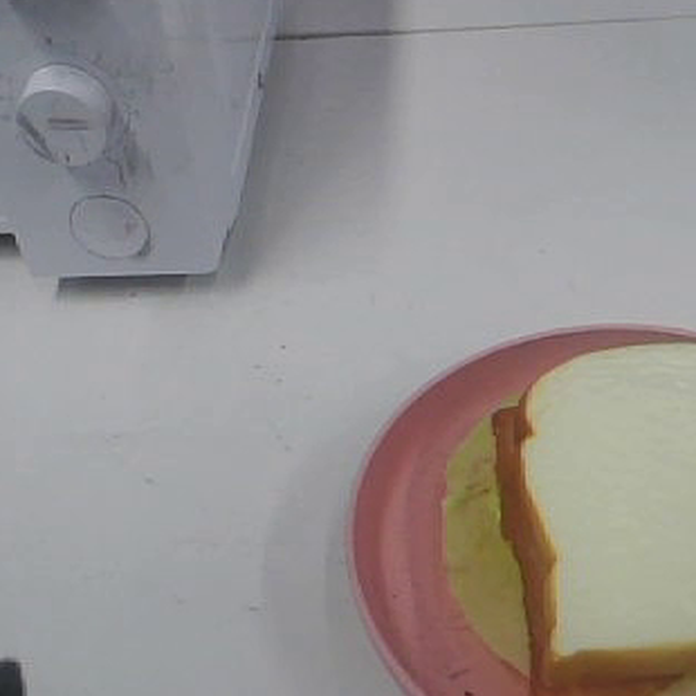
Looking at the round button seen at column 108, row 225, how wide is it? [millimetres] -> 35 mm
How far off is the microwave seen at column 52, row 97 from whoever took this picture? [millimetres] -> 445 mm
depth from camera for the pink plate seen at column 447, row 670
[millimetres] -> 397 mm
